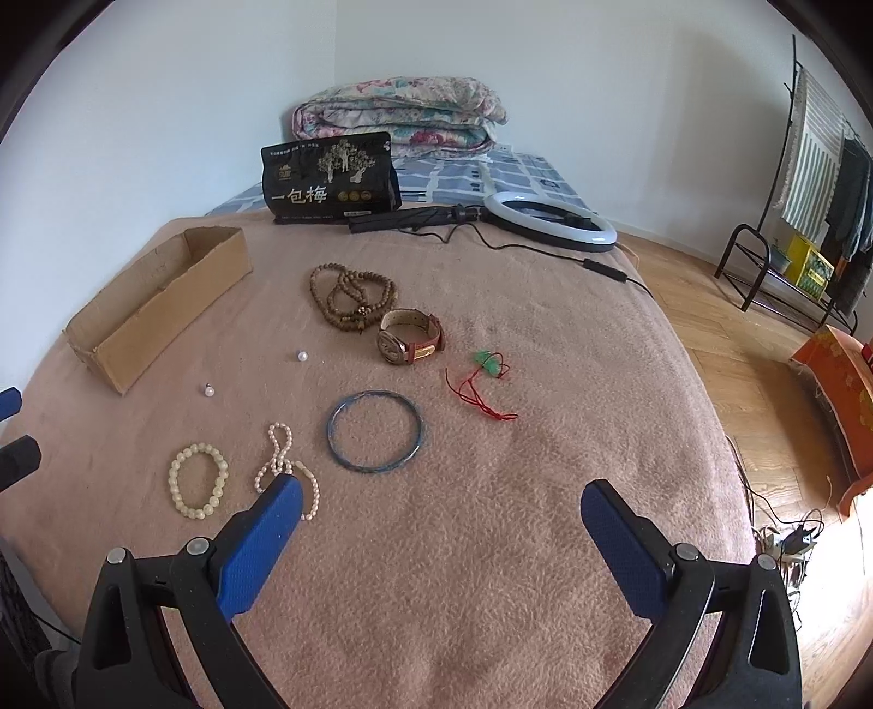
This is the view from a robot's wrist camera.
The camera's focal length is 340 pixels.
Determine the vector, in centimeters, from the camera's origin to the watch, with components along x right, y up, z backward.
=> (-3.6, 2.3, -27.8)
